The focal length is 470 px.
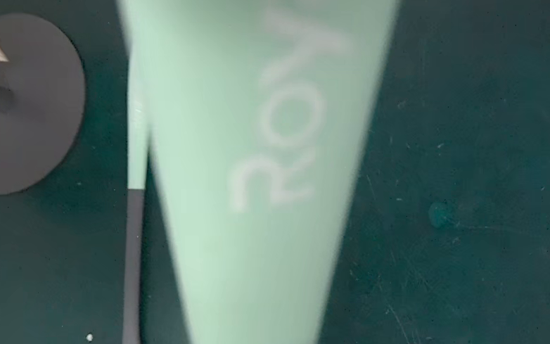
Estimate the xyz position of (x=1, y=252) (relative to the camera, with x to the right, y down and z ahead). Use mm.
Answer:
(-214, 58, 356)

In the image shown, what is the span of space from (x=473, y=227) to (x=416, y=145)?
0.198 ft

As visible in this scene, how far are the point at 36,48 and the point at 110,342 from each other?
227 millimetres

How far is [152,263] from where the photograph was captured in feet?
1.111

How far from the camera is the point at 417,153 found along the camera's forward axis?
32.7 centimetres

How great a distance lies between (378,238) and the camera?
32.2 cm

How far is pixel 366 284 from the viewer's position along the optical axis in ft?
1.043

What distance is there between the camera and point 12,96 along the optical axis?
369 mm

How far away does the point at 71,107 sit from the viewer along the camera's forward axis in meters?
0.364

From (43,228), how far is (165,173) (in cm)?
35.0

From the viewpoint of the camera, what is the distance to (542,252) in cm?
30.9

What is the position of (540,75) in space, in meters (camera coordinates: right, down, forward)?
(0.174, -0.060, 0.326)

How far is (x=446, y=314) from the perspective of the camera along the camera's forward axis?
310 mm

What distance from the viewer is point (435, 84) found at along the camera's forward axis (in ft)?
1.092

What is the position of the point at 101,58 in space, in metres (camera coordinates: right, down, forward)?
(-0.140, -0.086, 0.369)
